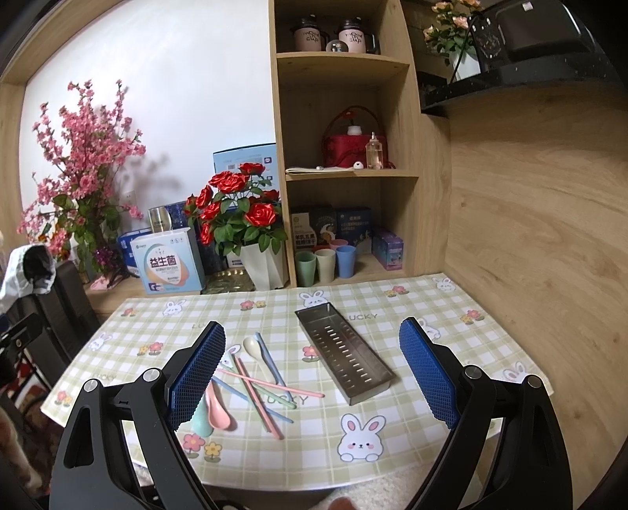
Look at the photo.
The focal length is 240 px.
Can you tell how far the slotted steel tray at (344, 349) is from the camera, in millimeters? 501 millimeters
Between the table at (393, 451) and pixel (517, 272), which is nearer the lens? The table at (393, 451)
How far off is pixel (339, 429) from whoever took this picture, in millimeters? 322 millimeters
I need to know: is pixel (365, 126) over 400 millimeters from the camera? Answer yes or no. Yes
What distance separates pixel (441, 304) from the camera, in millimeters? 614 millimeters
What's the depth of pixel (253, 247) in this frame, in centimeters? 71.2 centimeters
